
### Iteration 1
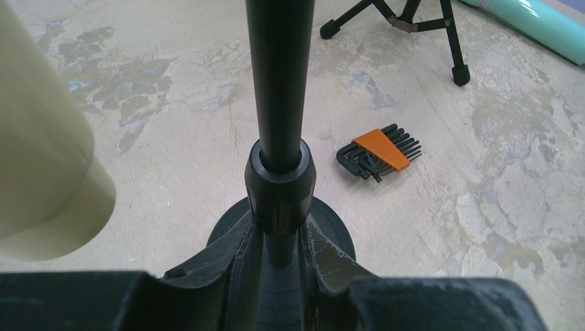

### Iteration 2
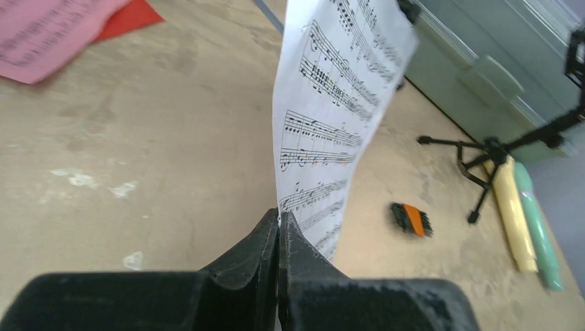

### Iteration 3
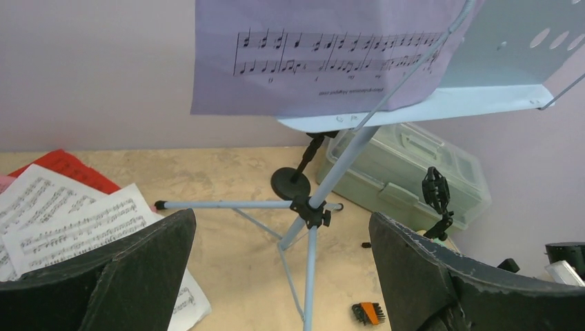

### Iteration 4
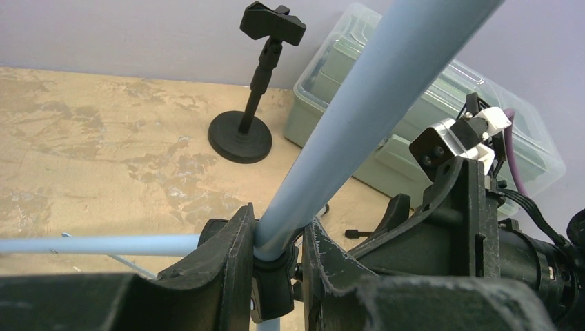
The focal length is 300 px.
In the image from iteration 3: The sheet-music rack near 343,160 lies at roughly 40.7 centimeters from the camera.
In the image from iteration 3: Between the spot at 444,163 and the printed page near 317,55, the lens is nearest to the printed page near 317,55.
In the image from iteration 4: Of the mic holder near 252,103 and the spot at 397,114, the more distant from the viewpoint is the mic holder near 252,103.
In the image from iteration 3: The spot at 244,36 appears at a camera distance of 13.7 centimeters.
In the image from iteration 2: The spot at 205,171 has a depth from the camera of 33.4 centimeters.
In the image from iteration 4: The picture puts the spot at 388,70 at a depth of 6.7 centimeters.
